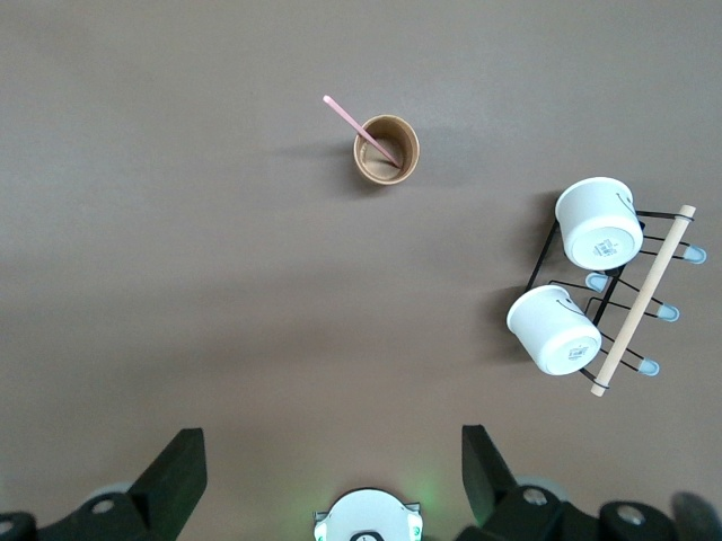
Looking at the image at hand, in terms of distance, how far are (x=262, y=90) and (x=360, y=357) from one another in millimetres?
432

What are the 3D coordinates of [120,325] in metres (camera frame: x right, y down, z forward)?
(-0.388, 0.084, 0.690)

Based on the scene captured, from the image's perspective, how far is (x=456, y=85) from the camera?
627 mm

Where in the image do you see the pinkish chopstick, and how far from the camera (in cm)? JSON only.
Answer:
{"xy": [361, 131], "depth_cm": 53.2}

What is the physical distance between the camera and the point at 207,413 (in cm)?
72.3

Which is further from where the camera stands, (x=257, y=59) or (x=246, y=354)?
(x=246, y=354)

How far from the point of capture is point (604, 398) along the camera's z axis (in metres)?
0.726

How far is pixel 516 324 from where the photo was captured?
0.604m

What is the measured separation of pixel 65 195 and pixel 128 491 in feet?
2.237

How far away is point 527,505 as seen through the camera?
3.94 inches

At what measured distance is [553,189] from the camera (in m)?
0.657

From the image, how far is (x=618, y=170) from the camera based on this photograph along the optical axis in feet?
2.139

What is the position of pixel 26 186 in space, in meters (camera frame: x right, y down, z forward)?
(-0.503, -0.128, 0.645)

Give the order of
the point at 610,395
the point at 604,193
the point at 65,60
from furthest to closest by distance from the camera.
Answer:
the point at 610,395 > the point at 65,60 > the point at 604,193

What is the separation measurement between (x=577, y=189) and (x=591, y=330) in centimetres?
18.3

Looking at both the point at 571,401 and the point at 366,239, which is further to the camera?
the point at 571,401

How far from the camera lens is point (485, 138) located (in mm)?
641

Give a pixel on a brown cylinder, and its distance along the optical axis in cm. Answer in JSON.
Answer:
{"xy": [390, 147], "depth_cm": 61.6}

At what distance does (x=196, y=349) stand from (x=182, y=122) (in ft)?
1.150
